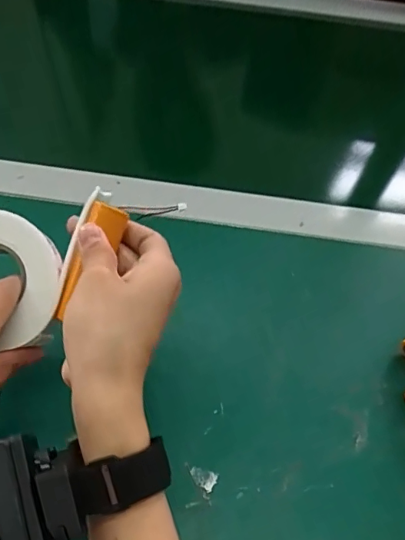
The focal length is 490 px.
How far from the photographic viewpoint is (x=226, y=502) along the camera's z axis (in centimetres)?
28.3

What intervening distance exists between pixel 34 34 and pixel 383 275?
2.195 feet

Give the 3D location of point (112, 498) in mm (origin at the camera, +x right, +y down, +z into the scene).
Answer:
(-42, 107, 206)

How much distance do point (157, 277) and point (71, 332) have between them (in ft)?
0.168

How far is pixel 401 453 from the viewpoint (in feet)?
1.044

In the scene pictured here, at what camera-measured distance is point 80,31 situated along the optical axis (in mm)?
806

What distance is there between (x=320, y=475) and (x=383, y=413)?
67mm

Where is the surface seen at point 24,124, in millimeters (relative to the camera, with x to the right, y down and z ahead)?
(-373, -283, 1085)

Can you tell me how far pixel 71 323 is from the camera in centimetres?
22.9

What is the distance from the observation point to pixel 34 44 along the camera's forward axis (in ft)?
2.788

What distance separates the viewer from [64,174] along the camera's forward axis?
44.1cm

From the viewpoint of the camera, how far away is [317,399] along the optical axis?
339 mm

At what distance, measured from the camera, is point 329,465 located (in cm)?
30.7

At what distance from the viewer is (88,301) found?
23.2 centimetres

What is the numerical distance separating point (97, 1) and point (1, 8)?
5.60 inches

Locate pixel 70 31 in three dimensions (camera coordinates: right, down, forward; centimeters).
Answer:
(-19.9, -33.1, 80.6)
